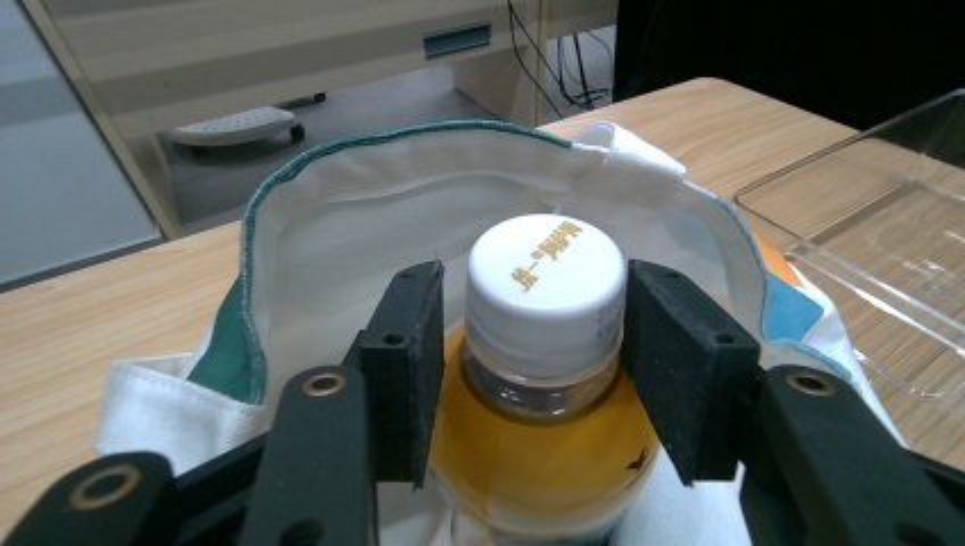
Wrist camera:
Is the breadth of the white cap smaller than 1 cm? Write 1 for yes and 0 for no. 0
